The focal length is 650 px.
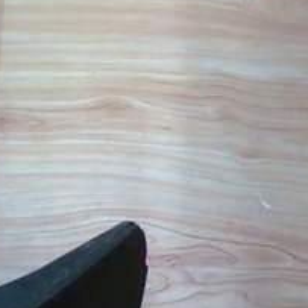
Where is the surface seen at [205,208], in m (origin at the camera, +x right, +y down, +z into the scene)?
(0.027, 0.028, 0.342)

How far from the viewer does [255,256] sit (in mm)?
330

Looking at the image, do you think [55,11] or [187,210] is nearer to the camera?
[187,210]

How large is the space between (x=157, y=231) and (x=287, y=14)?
0.13 m

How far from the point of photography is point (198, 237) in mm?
342

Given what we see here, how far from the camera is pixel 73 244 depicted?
0.37 m

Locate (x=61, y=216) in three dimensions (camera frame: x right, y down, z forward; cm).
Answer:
(-4.6, 3.3, 37.0)

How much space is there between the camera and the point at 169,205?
349 millimetres

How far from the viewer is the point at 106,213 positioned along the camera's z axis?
361mm

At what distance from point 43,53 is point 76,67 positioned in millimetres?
21

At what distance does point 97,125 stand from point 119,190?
0.122 feet

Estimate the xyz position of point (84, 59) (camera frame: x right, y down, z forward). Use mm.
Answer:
(-35, -51, 374)

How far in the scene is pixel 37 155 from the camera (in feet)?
1.24

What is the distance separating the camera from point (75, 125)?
1.221 ft

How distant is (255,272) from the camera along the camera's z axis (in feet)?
1.08

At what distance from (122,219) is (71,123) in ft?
0.19

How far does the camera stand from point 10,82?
389mm

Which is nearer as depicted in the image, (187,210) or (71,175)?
(187,210)

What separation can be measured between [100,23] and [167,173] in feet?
0.30

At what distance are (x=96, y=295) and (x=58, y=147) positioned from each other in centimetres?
25.7
